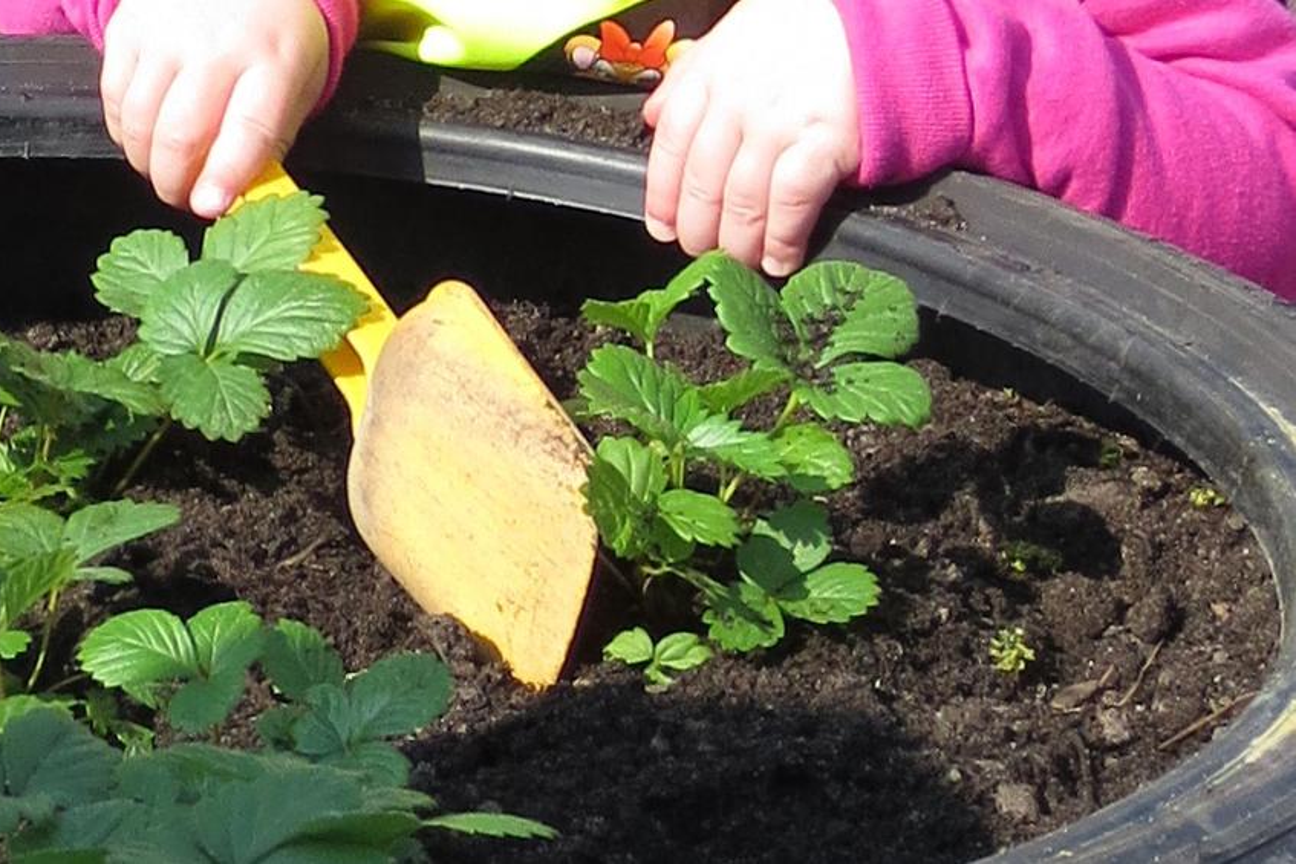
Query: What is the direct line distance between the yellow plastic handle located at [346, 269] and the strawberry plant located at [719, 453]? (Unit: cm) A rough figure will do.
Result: 15 centimetres
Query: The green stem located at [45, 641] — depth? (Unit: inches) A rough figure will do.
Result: 35 inches
